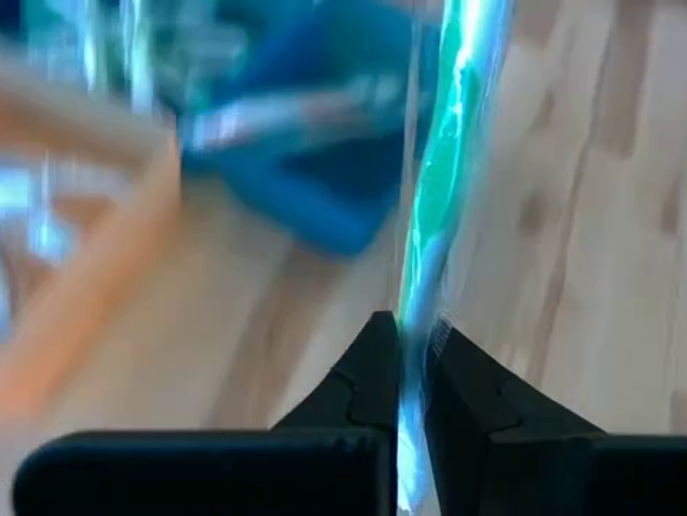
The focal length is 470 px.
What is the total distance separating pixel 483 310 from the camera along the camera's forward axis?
30.7 centimetres

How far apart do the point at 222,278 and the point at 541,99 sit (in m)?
0.319

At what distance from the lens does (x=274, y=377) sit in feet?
0.902

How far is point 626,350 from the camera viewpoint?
0.302 m

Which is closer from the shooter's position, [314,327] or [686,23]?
[314,327]

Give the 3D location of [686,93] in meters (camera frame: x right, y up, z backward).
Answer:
(0.334, 0.160, -0.434)

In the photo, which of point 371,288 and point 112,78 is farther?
point 112,78

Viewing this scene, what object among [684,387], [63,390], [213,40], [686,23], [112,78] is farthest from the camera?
[686,23]

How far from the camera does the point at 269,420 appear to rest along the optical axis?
0.864ft

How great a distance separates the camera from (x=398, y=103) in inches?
14.59

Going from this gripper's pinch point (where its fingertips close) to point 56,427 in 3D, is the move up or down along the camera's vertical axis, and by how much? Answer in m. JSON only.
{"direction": "down", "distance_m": 0.071}

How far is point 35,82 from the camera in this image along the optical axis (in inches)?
12.04

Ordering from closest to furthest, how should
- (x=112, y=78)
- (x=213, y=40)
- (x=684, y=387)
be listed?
(x=684, y=387) → (x=112, y=78) → (x=213, y=40)

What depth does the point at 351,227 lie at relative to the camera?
281 millimetres

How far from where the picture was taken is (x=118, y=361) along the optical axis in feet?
0.889

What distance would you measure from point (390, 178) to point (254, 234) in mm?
110

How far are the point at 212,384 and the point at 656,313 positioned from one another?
303mm

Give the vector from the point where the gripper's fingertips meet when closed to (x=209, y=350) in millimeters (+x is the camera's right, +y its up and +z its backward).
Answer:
(-94, -35, -170)

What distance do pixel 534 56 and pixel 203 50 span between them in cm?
30.3

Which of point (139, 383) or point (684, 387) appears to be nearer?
point (139, 383)

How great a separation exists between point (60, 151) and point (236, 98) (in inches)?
4.90

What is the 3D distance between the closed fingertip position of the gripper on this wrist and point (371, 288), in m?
0.198

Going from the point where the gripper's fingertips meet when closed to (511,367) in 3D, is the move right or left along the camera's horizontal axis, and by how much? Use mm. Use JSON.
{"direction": "right", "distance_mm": 93}

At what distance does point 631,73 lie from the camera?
440mm

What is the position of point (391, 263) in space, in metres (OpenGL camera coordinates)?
(0.033, -0.003, -0.318)

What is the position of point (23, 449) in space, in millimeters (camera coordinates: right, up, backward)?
(-166, -100, -245)
